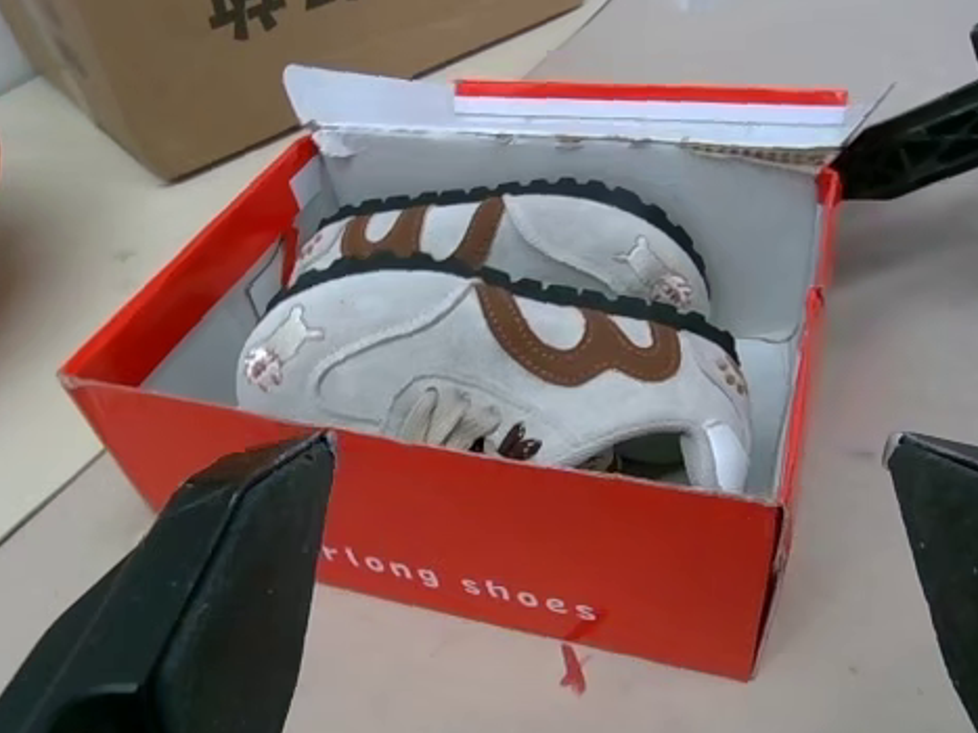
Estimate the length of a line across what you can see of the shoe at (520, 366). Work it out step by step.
Actual span: about 14.8 cm
Edges: (261, 322), (748, 406)
Apparent span = sqrt((748 - 261)^2 + (406 - 322)^2) = 494 px
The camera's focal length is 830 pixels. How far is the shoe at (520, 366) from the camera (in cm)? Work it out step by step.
Distance from the camera = focal length * actual span / apparent span = 830 * 14.8 / 494 = 24.9 cm
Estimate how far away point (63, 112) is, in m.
0.554
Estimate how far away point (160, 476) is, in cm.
25.6
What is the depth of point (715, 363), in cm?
24.3
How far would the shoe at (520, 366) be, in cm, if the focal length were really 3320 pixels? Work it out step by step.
Distance from the camera = focal length * actual span / apparent span = 3320 * 14.8 / 494 = 99.5 cm
